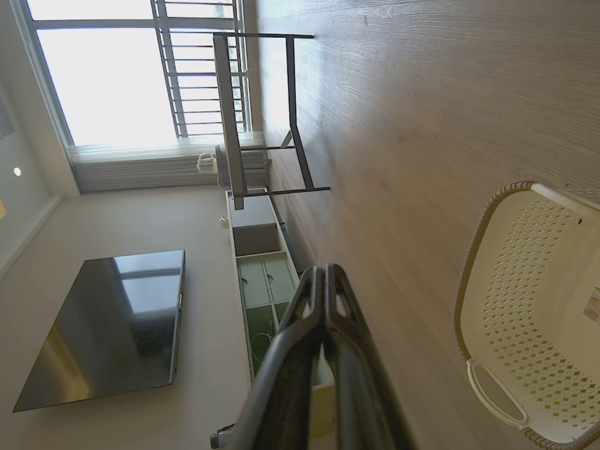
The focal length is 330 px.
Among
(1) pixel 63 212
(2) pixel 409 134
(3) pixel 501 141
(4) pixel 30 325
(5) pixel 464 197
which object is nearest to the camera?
(3) pixel 501 141

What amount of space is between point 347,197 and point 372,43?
584 mm

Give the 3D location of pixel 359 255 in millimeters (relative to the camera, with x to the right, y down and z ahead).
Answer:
(239, 125, 1307)

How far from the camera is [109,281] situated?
2193 millimetres

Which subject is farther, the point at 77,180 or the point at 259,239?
the point at 77,180

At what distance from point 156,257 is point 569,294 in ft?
7.944

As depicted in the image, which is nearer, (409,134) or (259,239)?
(409,134)

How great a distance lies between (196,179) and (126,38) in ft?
4.882

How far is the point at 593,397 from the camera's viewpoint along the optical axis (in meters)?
0.418

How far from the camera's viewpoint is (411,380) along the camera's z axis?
0.974 m

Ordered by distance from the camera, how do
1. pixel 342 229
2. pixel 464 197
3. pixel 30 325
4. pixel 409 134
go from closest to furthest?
pixel 464 197
pixel 409 134
pixel 342 229
pixel 30 325

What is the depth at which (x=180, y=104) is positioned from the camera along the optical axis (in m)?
3.580

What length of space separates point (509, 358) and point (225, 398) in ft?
4.970

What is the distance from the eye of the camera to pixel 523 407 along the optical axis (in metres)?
0.433

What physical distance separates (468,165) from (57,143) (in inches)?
147.55

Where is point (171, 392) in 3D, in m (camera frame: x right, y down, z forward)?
(-0.644, 0.842, 1.682)

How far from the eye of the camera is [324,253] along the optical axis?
1801 millimetres

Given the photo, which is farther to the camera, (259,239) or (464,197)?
(259,239)

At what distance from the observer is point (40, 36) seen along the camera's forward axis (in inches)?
120.43

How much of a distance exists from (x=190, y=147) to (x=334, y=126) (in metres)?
2.505

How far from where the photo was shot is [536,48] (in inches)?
18.86

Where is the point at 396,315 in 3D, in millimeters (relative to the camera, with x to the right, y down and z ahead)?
(307, 290, 1029)

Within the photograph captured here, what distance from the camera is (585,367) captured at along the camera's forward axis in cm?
43.2
